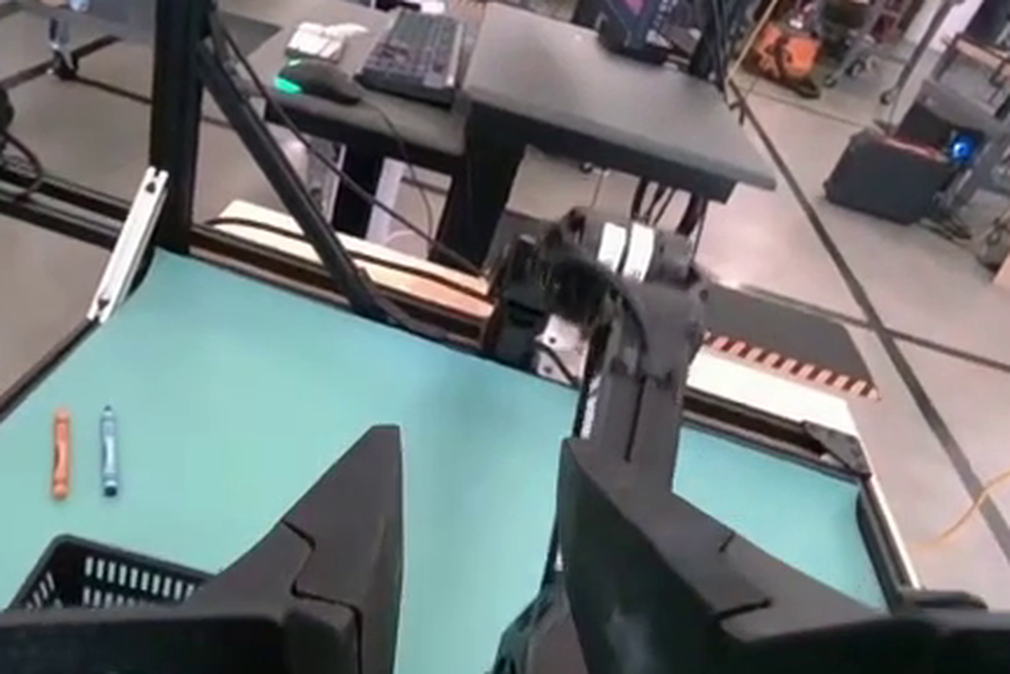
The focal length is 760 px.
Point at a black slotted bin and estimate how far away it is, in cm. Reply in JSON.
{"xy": [90, 574], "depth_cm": 45.7}
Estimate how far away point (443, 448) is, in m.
0.660
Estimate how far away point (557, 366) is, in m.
0.770
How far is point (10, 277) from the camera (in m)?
2.015
